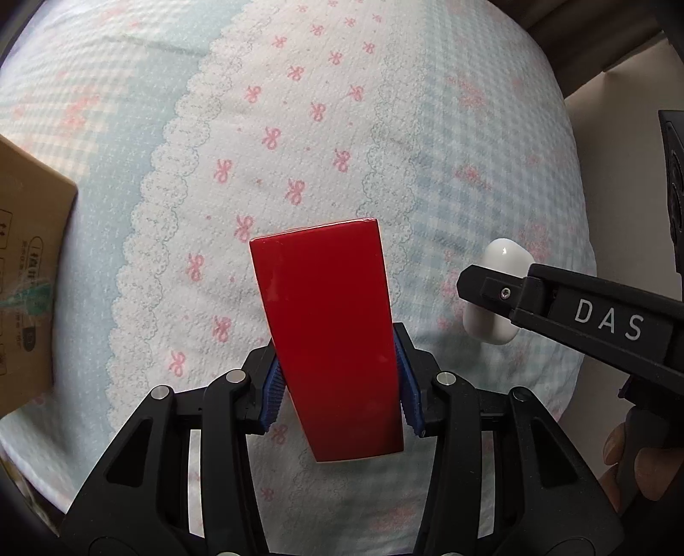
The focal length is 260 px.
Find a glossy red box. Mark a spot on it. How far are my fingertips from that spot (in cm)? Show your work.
Where the fingertips would meet: pixel (341, 331), depth ≈ 13.1 cm
Glossy red box: pixel (321, 279), depth ≈ 8.1 cm
Ahead = object depth - fingertip depth = 8.1 - 13.1 = -5.0 cm
Right of the fingertips ≈ -0.6 cm
Down from the fingertips ≈ -3.0 cm
Straight-line distance = √(ahead² + right² + down²) = √((-5.0)² + (-0.6)² + (-3.0)²) = 5.9 cm
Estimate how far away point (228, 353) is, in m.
0.140
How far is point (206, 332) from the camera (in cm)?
13.8
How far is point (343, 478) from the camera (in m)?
0.143
